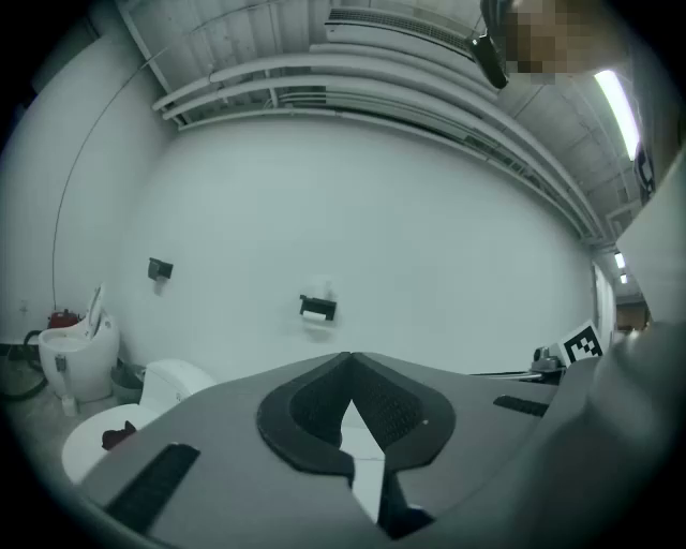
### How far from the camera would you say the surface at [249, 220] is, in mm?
866 mm

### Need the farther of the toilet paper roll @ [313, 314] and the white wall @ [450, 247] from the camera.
The white wall

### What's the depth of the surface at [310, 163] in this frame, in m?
0.955 m

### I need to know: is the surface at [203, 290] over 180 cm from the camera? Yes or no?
No

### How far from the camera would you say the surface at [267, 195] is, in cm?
89.9 cm

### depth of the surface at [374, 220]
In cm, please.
90.4 cm

